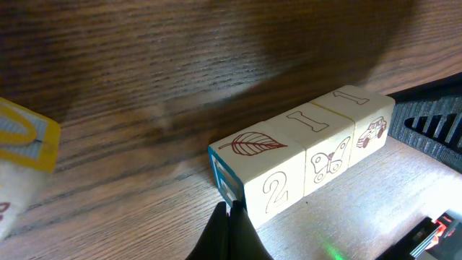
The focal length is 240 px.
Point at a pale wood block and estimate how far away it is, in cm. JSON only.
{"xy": [257, 157], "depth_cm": 9.3}
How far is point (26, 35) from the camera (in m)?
0.061
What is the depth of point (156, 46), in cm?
7.9
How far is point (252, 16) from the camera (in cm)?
9.2
